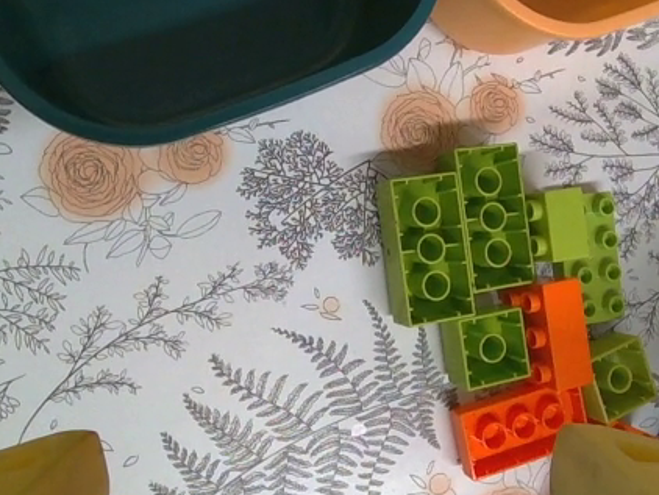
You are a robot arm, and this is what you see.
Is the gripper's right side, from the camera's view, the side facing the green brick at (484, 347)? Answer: yes
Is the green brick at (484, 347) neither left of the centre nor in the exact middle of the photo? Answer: yes
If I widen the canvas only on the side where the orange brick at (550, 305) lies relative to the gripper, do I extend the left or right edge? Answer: right
